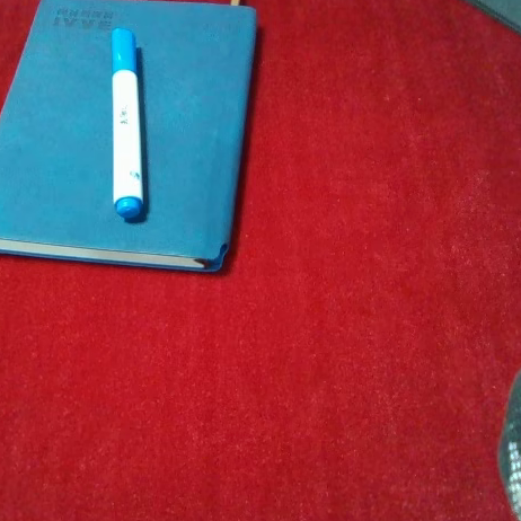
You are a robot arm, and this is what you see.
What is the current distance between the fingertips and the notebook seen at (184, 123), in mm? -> 319mm
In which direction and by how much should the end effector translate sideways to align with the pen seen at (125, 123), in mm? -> 40mm to the left
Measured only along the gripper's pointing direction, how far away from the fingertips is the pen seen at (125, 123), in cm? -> 30.3cm
